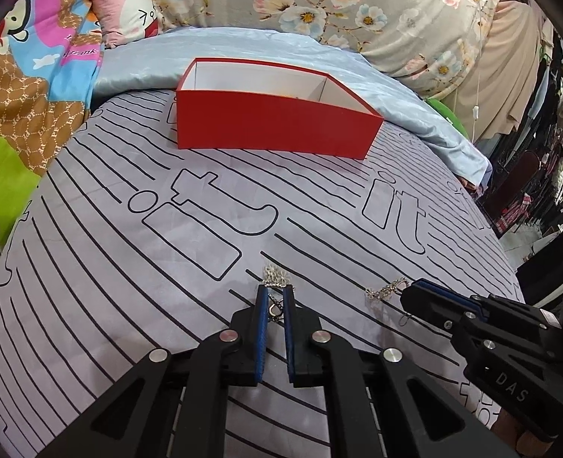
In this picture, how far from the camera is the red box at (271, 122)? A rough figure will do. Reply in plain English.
In this image, the depth of the red box at (271, 122) is roughly 0.21m.
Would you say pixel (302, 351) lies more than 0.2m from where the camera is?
no
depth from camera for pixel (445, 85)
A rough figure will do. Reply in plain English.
The estimated depth of pixel (445, 85) from the camera is 0.86m.
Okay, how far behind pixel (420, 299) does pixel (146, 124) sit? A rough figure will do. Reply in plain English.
The additional distance from the camera to pixel (146, 124), beyond pixel (420, 299), is 0.11m.
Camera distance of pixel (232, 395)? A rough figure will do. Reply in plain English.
Along the camera's viewing axis, pixel (232, 395) is 0.10m out.
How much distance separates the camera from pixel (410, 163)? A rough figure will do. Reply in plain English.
Measured from the camera, pixel (410, 163) is 0.32m away.
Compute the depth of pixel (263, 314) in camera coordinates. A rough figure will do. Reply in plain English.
The scene depth at pixel (263, 314) is 0.09m.
